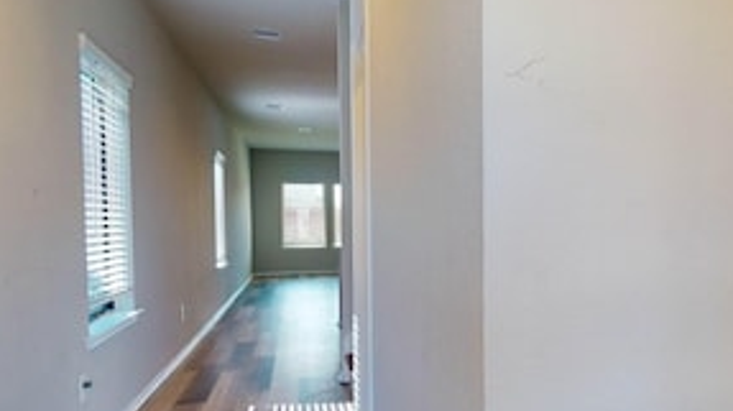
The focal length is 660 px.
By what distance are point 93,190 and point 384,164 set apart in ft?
7.50

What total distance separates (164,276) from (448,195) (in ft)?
14.8

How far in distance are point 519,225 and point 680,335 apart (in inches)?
14.3

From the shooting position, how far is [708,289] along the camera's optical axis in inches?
41.8

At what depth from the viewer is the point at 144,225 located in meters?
4.89

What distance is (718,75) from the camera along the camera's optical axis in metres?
1.07

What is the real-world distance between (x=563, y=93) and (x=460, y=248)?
33 centimetres

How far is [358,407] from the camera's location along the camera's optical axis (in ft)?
12.6

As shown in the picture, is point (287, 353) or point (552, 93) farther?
point (287, 353)

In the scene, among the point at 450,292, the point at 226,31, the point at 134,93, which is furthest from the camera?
the point at 226,31

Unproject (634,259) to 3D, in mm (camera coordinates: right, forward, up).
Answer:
(453, 1037, -90)

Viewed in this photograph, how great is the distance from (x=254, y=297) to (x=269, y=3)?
624cm

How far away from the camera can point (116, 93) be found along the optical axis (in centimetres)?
442

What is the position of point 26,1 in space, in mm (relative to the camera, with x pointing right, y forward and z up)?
(-1248, 3073, 785)

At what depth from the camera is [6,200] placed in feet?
9.20

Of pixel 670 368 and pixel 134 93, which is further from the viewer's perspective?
pixel 134 93

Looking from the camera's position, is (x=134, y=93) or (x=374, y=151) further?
(x=134, y=93)

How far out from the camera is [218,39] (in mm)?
5946

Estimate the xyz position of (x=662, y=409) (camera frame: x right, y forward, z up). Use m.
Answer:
(0.51, 1.04, -0.36)

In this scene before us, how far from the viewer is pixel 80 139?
361cm

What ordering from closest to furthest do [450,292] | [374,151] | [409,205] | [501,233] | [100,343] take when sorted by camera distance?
[501,233] → [450,292] → [409,205] → [374,151] → [100,343]

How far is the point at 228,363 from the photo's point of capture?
19.1 feet

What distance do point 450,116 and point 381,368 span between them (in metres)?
1.35
